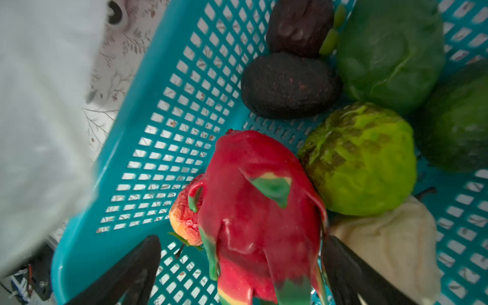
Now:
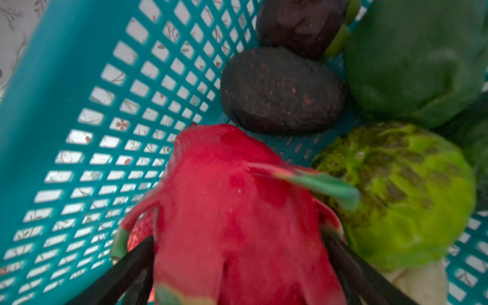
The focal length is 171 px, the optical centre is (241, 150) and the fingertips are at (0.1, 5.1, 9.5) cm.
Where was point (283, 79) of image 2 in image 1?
[283, 73]
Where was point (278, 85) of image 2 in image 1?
[279, 78]
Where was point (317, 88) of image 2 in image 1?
[309, 77]
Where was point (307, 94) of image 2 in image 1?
[301, 81]
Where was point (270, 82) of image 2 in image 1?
[273, 77]
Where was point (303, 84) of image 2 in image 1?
[298, 75]
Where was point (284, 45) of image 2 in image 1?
[285, 49]
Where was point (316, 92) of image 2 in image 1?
[308, 79]
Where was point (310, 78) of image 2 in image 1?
[304, 70]
